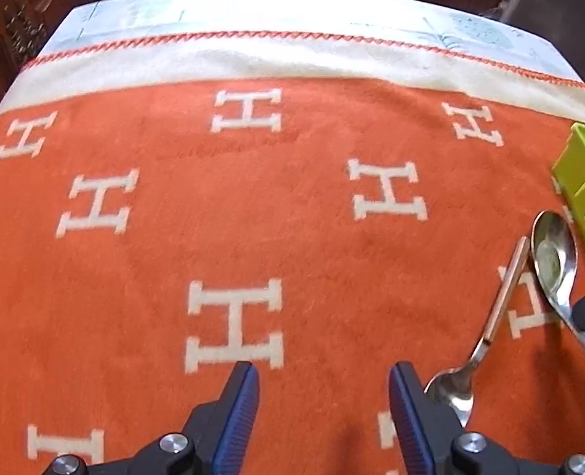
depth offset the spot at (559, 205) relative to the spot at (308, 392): 7.7 centimetres.
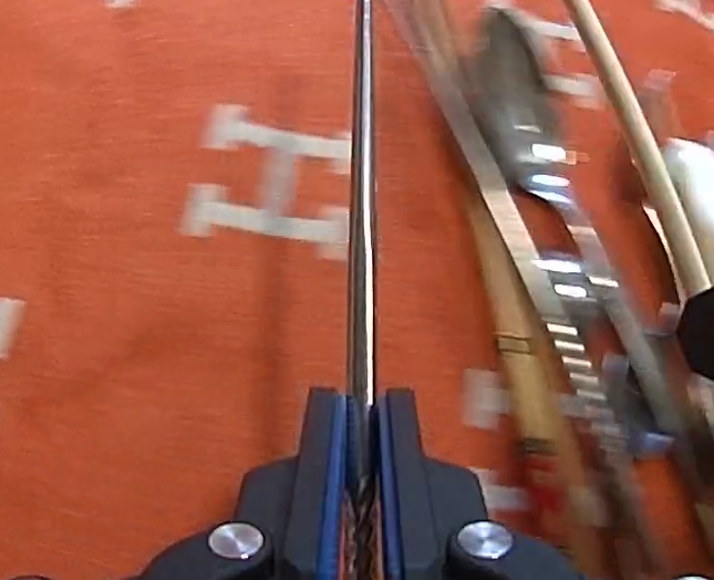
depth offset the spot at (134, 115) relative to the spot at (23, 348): 2.9 centimetres.
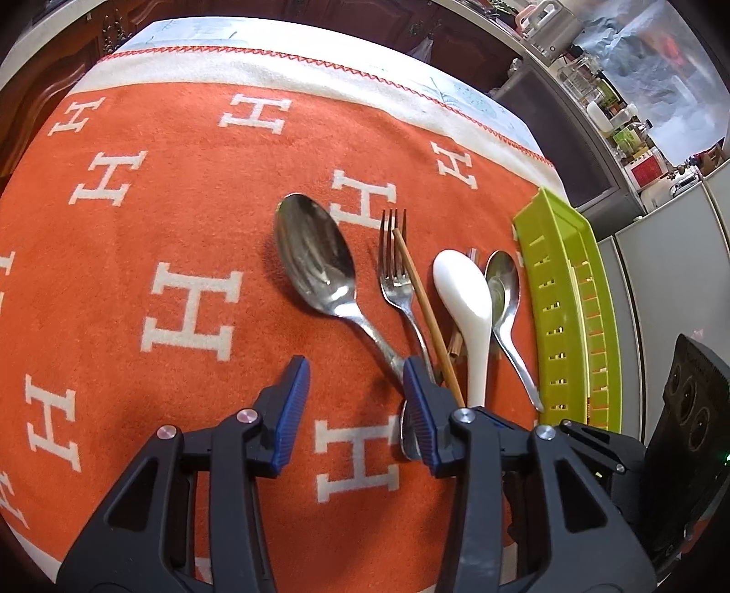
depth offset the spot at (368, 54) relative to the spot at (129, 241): 15.6 centimetres.
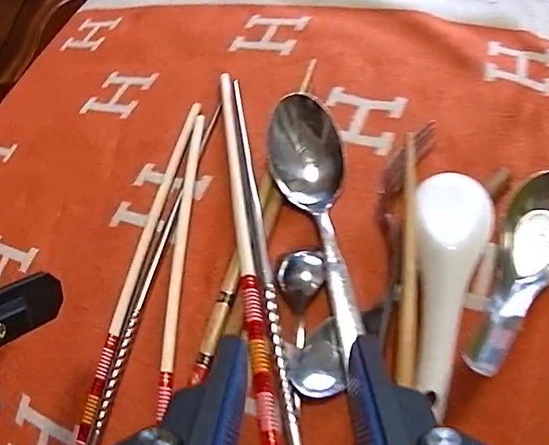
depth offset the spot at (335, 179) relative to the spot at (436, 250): 4.8 centimetres.
